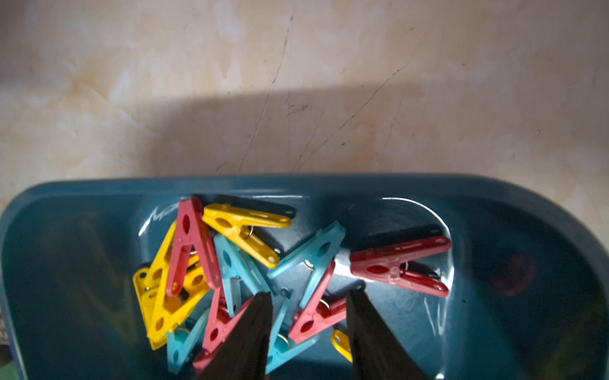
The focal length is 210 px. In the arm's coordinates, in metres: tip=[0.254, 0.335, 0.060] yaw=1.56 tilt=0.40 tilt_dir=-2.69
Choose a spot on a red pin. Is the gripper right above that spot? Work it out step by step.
Red pin: pixel (316, 315)
Spot straight below the gripper: (317, 269)
Gap right in the image ≈ -0.001 m
Gap up in the image ≈ -0.029 m
Image right, in the arm's axes = (cos(yaw), sin(yaw)) = (cos(1.56), sin(1.56)) = (0.011, 1.000)
Image up, in the arm's axes = (-sin(yaw), cos(yaw)) = (-1.000, 0.011)
Move = gap right × image right + gap up × image up = -0.001 × (0.011, 1.000) + (-0.029) × (-1.000, 0.011) = (0.029, -0.001) m
Goal = tip + move = (0.254, 0.335) + (0.029, -0.001) = (0.283, 0.334) m
Length of the move = √(0.029² + (-0.001)²) = 0.029 m
Lined up (within 0.02 m)? 0.029 ≥ 0.02, so no
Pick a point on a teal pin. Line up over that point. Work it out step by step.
Teal pin: pixel (284, 359)
Spot straight below the gripper: (317, 269)
Gap right in the image ≈ -0.021 m
Gap up in the image ≈ -0.062 m
Image right, in the arm's axes = (cos(yaw), sin(yaw)) = (cos(1.56), sin(1.56)) = (0.011, 1.000)
Image up, in the arm's axes = (-sin(yaw), cos(yaw)) = (-1.000, 0.011)
Move = gap right × image right + gap up × image up = -0.021 × (0.011, 1.000) + (-0.062) × (-1.000, 0.011) = (0.062, -0.022) m
Goal = tip + move = (0.254, 0.335) + (0.062, -0.022) = (0.316, 0.313) m
Length of the move = √(0.062² + (-0.022)²) = 0.066 m
Lined up before moving (within 0.02 m)? 0.066 ≥ 0.02, so no
